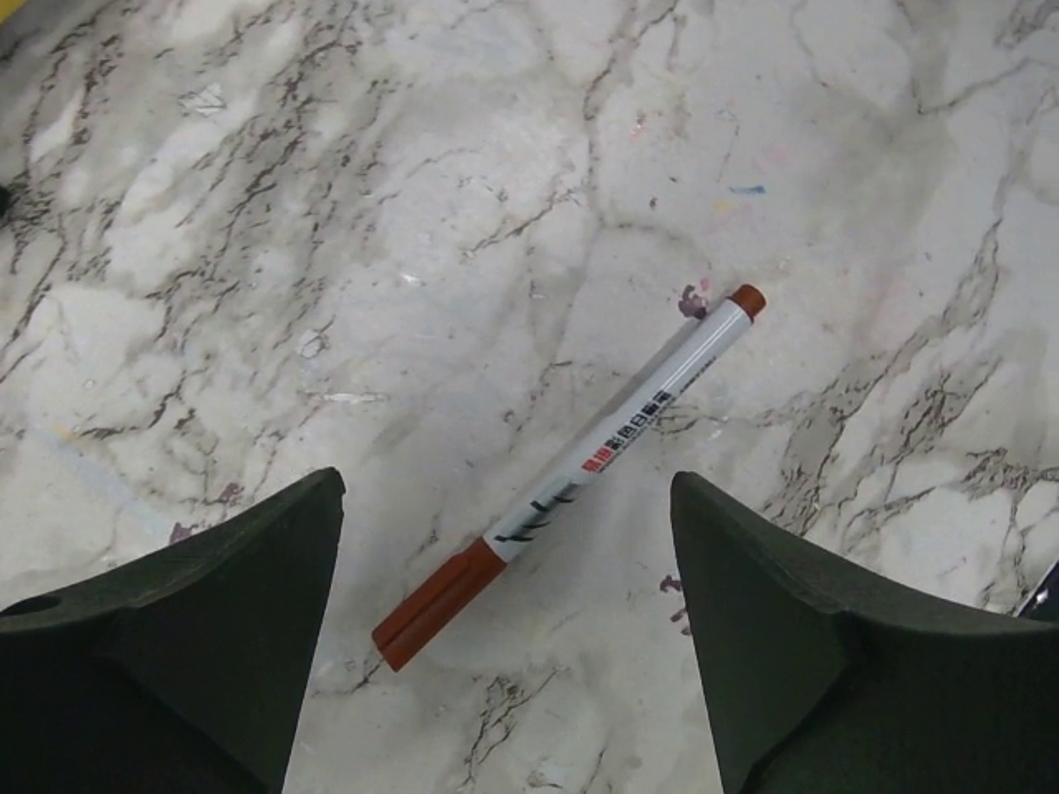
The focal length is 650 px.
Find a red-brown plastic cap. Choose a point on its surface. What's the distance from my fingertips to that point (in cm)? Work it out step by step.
Where the fingertips would meet: at (505, 487), depth ≈ 14.9 cm
Red-brown plastic cap: at (424, 612), depth ≈ 17.3 cm
Ahead = object depth − fingertip depth = 17.3 − 14.9 = 2.4 cm
Right of the fingertips ≈ -2.3 cm
Down from the fingertips ≈ 3.7 cm
Straight-line distance = √(ahead² + right² + down²) = √(2.4² + (-2.3)² + 3.7²) = 5.0 cm
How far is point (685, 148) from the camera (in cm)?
18.1
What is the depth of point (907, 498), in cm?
19.2
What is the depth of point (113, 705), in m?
0.069
